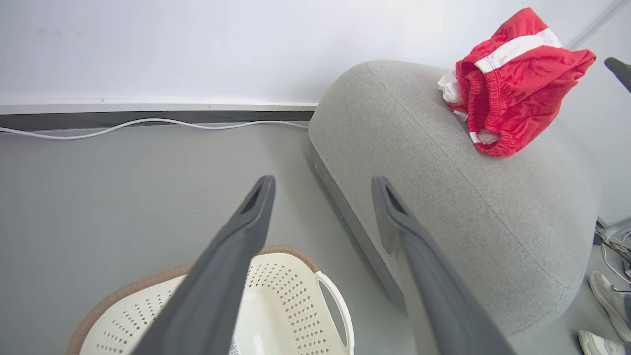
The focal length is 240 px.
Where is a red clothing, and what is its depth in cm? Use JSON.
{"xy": [512, 84], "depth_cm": 32.1}
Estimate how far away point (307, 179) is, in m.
0.581
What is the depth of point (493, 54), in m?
0.325
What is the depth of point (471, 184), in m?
0.319
